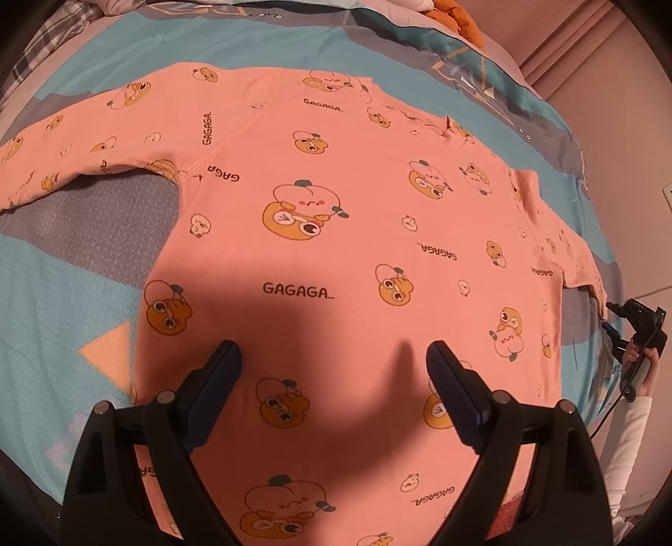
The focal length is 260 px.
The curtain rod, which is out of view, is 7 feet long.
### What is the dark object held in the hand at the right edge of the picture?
A hand-held gripper-like device

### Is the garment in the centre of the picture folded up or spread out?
The garment is spread out flat.

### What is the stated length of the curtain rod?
7 feet

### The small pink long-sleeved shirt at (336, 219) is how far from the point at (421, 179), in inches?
It's about 3.6 inches.

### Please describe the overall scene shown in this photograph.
A pink long-sleeved top printed with cartoon characters and the word "GAGAGA" lies on a blue and grey patterned fabric surface. Two dark gripper jaws extend into the view from the bottom edge. At the right, a hand holds another dark gripper-like device near the end of a sleeve.

